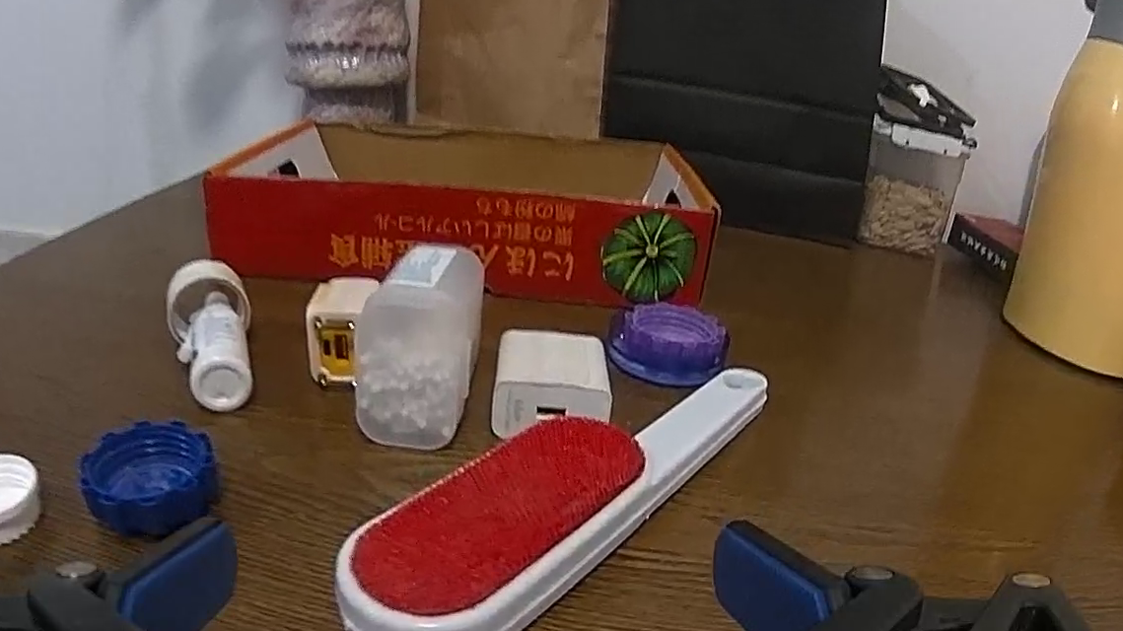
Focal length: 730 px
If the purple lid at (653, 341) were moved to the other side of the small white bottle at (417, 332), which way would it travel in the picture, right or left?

Left.

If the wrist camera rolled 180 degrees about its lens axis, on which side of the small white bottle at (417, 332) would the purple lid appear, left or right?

Left.

